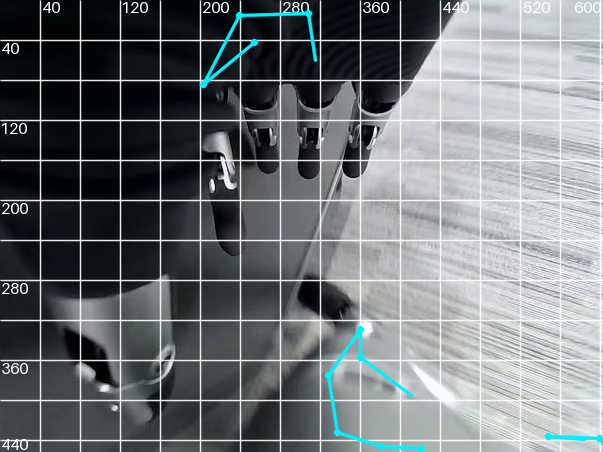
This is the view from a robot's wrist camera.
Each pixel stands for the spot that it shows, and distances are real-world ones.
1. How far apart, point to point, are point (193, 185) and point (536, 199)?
705 millimetres
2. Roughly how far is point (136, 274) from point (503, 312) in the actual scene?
641 millimetres
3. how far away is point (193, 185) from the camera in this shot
72 millimetres
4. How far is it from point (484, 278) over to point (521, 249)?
87 millimetres
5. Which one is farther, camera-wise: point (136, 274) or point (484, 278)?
point (484, 278)
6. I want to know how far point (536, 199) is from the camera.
567 millimetres
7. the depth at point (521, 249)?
553 millimetres
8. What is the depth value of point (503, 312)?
535 millimetres
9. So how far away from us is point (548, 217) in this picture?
555 millimetres
